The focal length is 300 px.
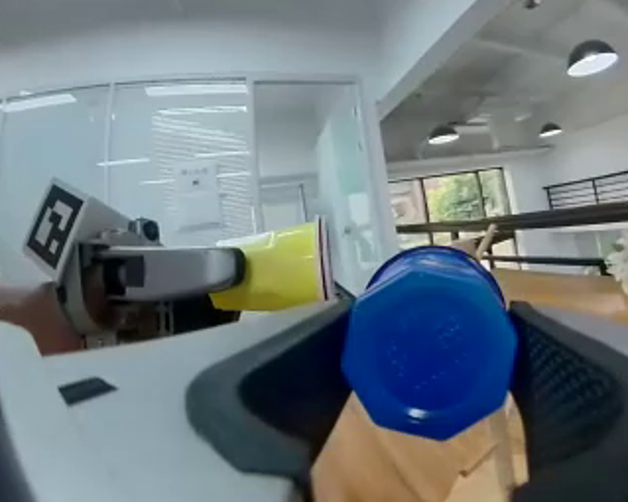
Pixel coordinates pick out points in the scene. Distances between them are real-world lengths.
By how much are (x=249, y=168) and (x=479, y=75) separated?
4757 mm

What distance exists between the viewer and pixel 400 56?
77.21 inches

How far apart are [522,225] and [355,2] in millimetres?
2748

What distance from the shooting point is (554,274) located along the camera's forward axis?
86.7 centimetres

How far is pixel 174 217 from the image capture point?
2.322 m

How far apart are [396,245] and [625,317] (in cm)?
209.9

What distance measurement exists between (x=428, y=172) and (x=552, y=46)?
3562mm

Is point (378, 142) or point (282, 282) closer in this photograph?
point (282, 282)

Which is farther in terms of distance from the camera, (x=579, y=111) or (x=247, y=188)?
(x=579, y=111)

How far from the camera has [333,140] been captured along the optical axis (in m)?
3.132

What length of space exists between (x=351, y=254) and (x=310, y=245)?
3188 mm

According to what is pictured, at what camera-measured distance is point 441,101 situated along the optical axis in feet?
16.655

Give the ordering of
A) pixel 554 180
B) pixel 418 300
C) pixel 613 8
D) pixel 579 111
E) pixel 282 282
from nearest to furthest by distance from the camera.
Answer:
pixel 418 300 < pixel 282 282 < pixel 613 8 < pixel 579 111 < pixel 554 180

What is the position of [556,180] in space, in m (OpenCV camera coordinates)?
(5.729, -1.435, 5.372)

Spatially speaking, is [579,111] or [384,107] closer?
[384,107]

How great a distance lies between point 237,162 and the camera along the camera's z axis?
7.735 ft

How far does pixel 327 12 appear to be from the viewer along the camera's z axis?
2.332 m

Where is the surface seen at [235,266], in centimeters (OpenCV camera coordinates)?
(-4.7, 1.0, 19.3)

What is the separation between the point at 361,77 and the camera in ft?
7.953

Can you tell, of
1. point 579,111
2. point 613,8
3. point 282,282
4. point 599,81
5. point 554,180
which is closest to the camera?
point 282,282

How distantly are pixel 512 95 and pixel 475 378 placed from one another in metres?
6.929

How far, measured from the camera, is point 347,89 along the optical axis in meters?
2.538

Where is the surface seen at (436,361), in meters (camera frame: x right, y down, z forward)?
(0.036, 0.037, 0.091)
